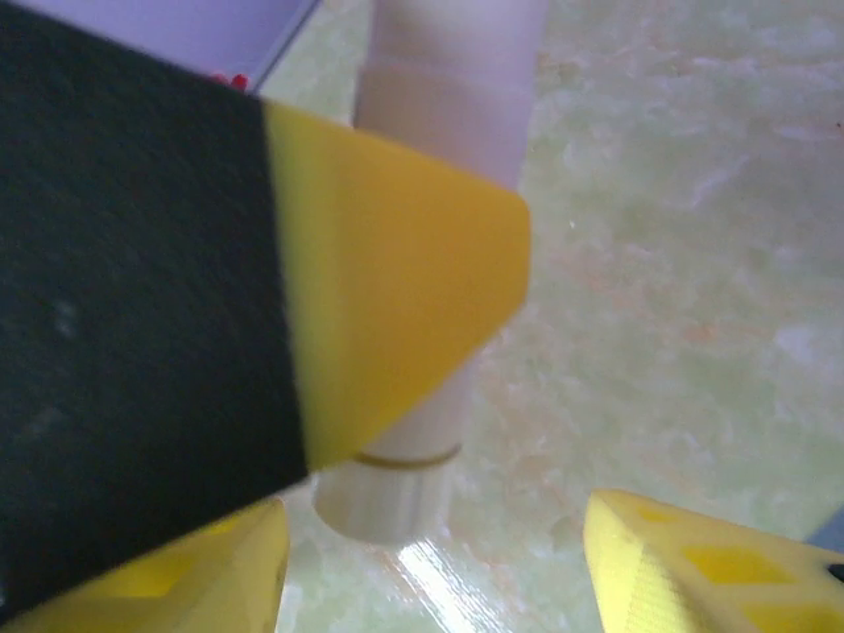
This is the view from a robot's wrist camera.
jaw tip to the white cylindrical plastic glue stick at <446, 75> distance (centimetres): 7.3
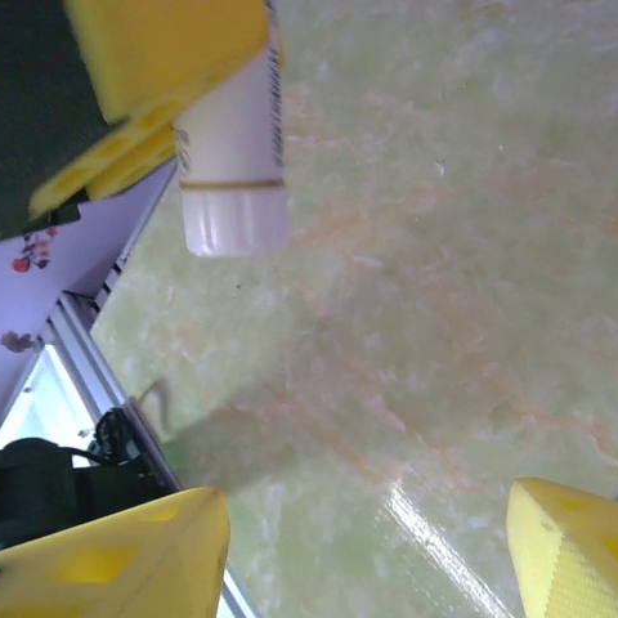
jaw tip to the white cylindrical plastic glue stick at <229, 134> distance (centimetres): 8.1
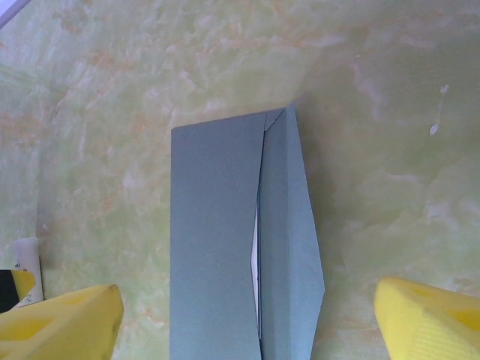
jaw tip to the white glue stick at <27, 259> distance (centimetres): 38.8
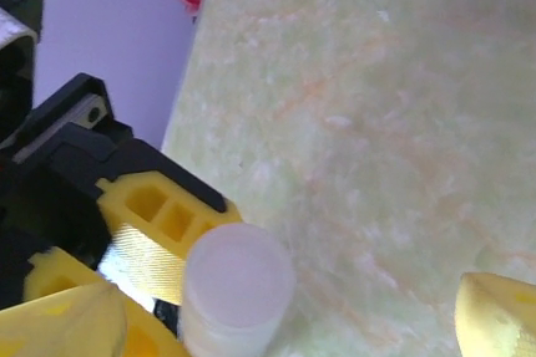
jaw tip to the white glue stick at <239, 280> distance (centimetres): 2.3
